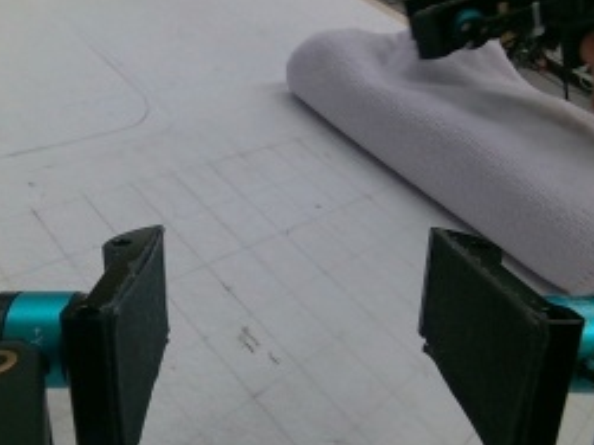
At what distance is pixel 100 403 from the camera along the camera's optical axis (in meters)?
0.07

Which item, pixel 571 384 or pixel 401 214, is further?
pixel 401 214

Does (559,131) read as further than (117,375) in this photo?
Yes

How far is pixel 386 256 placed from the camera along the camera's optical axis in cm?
21.7

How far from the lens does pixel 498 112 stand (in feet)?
0.90

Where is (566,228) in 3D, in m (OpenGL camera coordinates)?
(0.112, -0.003, -0.226)

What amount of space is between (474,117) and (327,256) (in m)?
0.12

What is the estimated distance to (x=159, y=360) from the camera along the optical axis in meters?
0.09

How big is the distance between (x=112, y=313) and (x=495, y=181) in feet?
0.68

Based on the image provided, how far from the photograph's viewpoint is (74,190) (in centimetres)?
18.3

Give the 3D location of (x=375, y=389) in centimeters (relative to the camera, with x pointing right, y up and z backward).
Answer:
(2.4, -5.2, -16.2)

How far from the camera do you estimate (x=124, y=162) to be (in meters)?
0.20

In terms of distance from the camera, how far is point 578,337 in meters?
0.07

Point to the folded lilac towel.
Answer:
(505,152)

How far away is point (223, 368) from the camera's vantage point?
14.8 centimetres

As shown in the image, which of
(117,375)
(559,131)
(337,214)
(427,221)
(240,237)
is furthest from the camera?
(559,131)

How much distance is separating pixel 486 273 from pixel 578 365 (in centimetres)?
1.8

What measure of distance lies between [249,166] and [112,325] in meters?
0.17
